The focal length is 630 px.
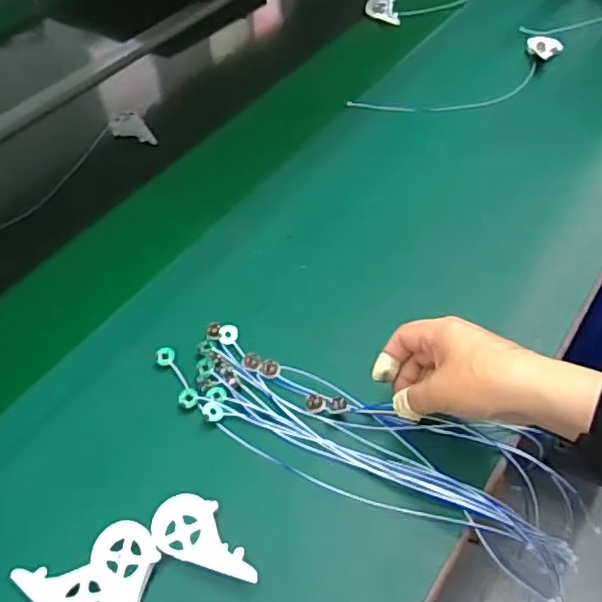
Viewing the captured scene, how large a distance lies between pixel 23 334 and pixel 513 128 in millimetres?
662

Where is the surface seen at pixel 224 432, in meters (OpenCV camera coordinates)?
(-0.064, 0.111, 0.527)

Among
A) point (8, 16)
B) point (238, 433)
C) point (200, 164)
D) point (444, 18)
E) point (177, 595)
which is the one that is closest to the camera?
point (177, 595)

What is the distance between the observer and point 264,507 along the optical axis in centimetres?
48.8

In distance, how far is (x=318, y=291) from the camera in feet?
2.155

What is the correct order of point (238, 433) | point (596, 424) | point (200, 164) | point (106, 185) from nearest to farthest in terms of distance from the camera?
point (596, 424)
point (238, 433)
point (200, 164)
point (106, 185)

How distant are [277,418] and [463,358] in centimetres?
17.8

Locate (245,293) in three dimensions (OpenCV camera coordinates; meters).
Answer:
(-0.057, -0.008, 0.637)

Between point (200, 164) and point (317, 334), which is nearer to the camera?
point (317, 334)

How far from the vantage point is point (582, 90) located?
2.815 feet

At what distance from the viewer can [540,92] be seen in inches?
34.13

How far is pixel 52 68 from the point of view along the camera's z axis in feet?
4.695

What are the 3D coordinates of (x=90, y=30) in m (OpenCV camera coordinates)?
(-0.482, -0.620, 1.433)

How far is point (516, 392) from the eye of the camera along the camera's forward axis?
40.9cm

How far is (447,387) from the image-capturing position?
1.427ft

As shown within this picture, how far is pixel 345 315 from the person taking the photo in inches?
25.27

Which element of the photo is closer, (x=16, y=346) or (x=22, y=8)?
(x=16, y=346)

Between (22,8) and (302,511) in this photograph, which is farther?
(22,8)

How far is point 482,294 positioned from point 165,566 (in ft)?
1.303

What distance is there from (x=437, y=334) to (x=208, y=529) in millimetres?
223

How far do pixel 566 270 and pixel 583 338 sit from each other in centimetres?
65.0

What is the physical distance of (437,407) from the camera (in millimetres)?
450

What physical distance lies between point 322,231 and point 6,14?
3.416 ft
